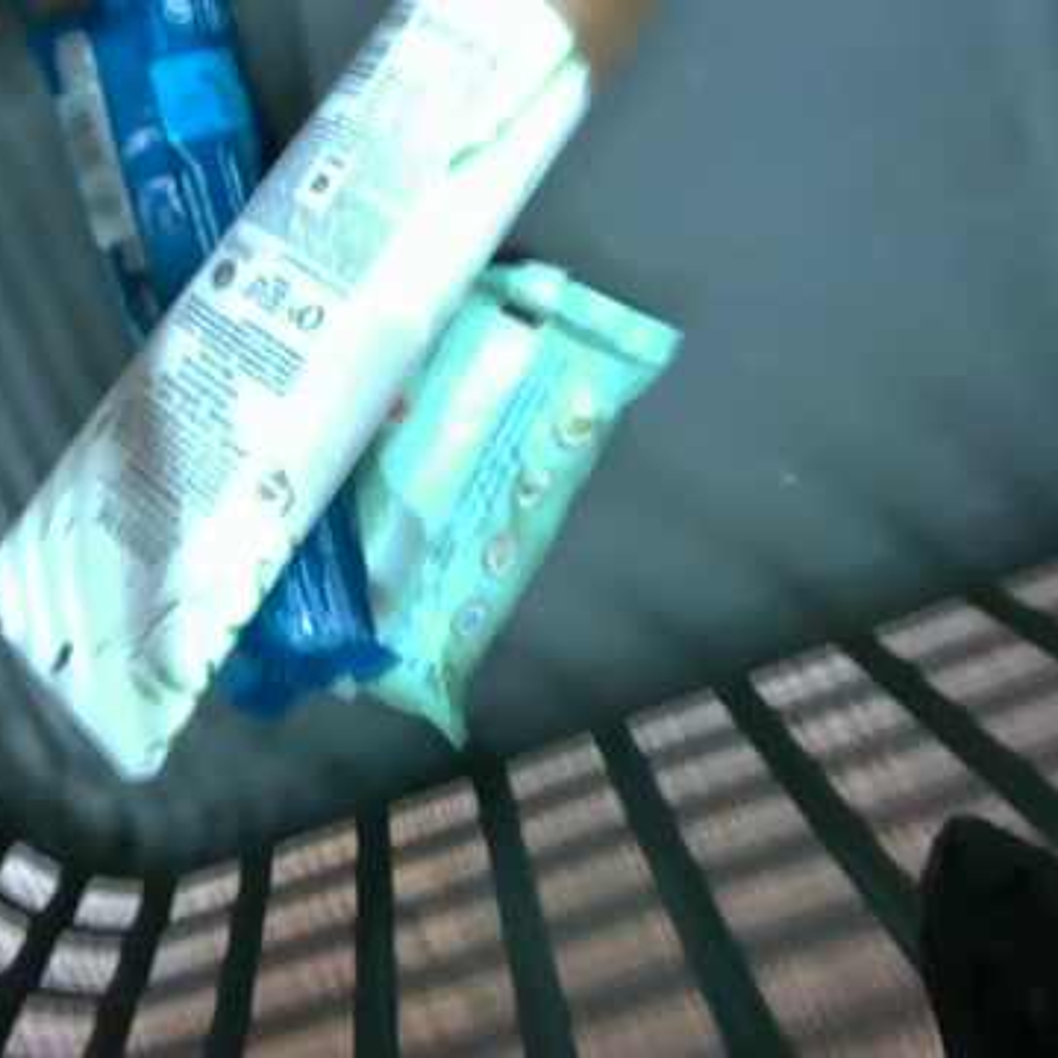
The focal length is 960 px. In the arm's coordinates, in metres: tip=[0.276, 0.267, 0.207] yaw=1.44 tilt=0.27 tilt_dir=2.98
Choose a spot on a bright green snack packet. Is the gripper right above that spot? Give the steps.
Bright green snack packet: pixel (551, 357)
Spot straight below the gripper: (397, 553)
Error right in the picture ≈ 0.038 m
Error up in the picture ≈ 0.050 m
Picture right, in the arm's axes = (cos(yaw), sin(yaw)) = (cos(1.44), sin(1.44)) = (0.130, 0.991)
Picture up, in the arm's axes = (-sin(yaw), cos(yaw)) = (-0.991, 0.130)
Move = error right * picture right + error up * picture up = 0.038 * (0.130, 0.991) + 0.050 * (-0.991, 0.130) = (-0.045, 0.044) m
Goal = tip + move = (0.276, 0.267) + (-0.045, 0.044) = (0.231, 0.311) m
Distance to move = sqrt((-0.045)^2 + 0.044^2) = 0.063 m
Lined up (within 0.02 m)? 0.063 >= 0.02, so no
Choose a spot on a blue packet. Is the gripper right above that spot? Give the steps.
Blue packet: pixel (139, 60)
Spot straight below the gripper: (397, 553)
Error right in the picture ≈ -0.062 m
Error up in the picture ≈ 0.117 m
Picture right, in the arm's axes = (cos(yaw), sin(yaw)) = (cos(1.44), sin(1.44)) = (0.130, 0.991)
Picture up, in the arm's axes = (-sin(yaw), cos(yaw)) = (-0.991, 0.130)
Move = error right * picture right + error up * picture up = -0.062 * (0.130, 0.991) + 0.117 * (-0.991, 0.130) = (-0.124, -0.046) m
Goal = tip + move = (0.276, 0.267) + (-0.124, -0.046) = (0.152, 0.221) m
Distance to move = sqrt((-0.124)^2 + (-0.046)^2) = 0.132 m
Lined up (within 0.02 m)? 0.132 >= 0.02, so no
